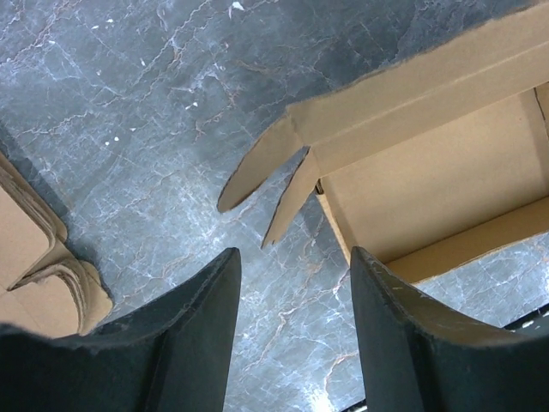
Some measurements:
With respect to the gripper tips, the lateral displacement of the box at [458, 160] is 4.9in right.
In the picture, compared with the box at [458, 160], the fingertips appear lower.
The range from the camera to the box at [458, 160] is 11.1in.
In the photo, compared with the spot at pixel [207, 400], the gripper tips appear higher.
